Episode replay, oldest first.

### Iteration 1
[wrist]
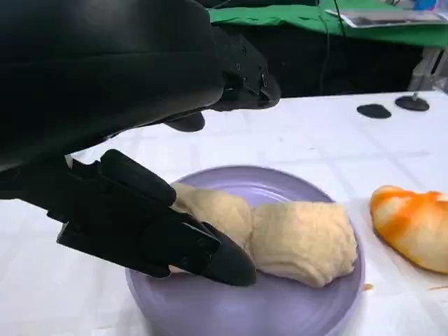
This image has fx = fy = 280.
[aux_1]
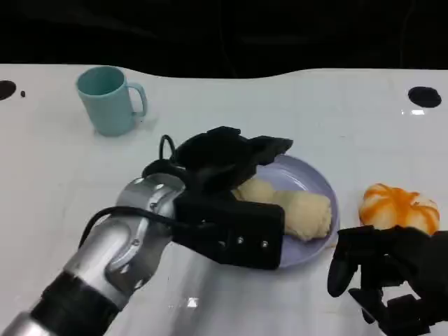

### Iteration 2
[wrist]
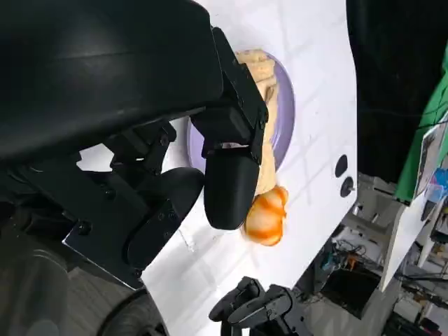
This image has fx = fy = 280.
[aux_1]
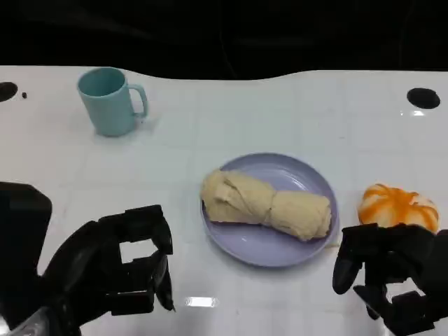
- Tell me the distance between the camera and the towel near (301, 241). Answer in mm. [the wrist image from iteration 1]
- 202mm
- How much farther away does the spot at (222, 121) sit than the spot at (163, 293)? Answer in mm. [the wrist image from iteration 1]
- 260mm
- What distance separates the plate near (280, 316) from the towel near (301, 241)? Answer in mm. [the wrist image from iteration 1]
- 57mm
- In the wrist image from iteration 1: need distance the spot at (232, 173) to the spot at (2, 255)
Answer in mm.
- 238mm
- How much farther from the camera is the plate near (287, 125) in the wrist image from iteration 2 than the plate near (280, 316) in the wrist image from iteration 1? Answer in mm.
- 221mm
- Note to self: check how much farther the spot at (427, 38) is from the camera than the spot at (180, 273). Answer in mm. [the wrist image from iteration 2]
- 279mm
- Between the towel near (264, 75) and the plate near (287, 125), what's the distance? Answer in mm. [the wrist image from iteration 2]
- 112mm
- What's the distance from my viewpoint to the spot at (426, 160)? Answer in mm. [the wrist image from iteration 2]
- 858mm
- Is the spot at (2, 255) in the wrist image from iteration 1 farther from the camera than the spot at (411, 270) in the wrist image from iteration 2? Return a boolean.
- false
